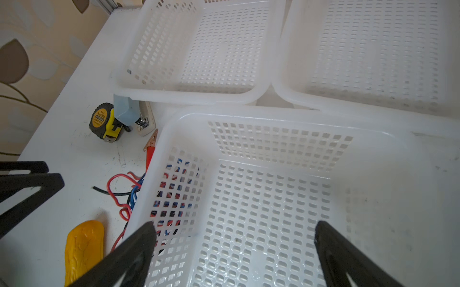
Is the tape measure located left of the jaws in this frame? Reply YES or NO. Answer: YES
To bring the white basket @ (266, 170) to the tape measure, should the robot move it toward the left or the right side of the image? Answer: Left
